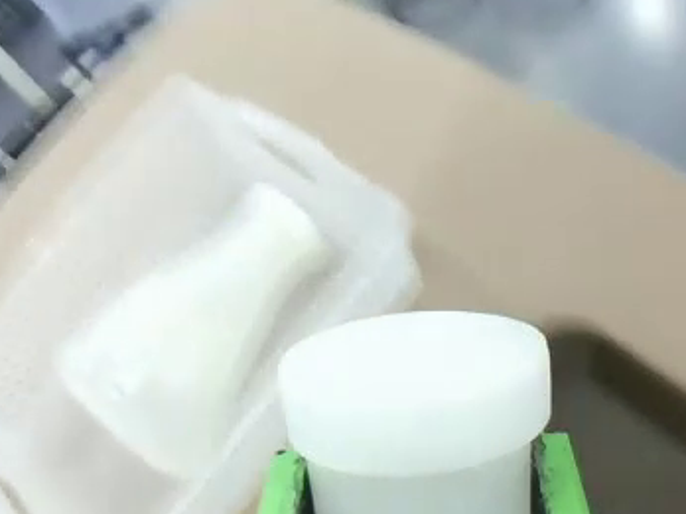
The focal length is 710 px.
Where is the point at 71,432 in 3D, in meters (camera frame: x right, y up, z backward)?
(-0.191, -0.118, -0.464)

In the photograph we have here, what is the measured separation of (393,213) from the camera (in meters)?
0.367

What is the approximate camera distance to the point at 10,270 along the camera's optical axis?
0.564 m

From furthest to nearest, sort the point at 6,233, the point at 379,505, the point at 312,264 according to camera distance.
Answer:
the point at 6,233 → the point at 312,264 → the point at 379,505

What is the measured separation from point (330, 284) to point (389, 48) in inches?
7.83

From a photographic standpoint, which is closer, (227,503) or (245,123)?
(227,503)

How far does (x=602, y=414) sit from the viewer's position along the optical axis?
351 millimetres

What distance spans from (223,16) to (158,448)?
0.403 metres

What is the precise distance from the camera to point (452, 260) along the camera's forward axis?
428 millimetres

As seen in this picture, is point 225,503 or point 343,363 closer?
point 343,363

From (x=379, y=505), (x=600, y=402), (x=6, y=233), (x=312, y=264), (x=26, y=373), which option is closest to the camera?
(x=379, y=505)

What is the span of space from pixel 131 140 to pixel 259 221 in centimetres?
11.7

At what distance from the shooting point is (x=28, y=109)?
7.101 feet

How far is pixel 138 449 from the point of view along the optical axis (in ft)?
1.168

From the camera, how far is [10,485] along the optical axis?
1.334 feet

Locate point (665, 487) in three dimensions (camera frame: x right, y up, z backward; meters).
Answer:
(0.163, -0.115, -0.322)

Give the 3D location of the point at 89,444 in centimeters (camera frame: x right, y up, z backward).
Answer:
(-17.4, -12.3, -45.4)

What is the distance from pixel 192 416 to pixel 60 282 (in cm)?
16.2

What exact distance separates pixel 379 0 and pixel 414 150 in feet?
4.752

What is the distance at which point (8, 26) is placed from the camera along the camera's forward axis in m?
2.522

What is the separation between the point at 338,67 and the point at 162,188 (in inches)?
6.29

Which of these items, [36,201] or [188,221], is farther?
[36,201]

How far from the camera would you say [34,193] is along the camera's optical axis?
1.951ft
